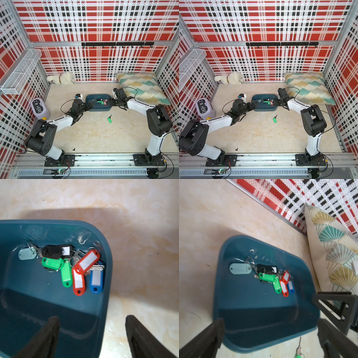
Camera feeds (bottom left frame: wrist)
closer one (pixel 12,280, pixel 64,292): Pixel 64,292
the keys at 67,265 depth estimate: 0.181m
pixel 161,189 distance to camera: 0.155m
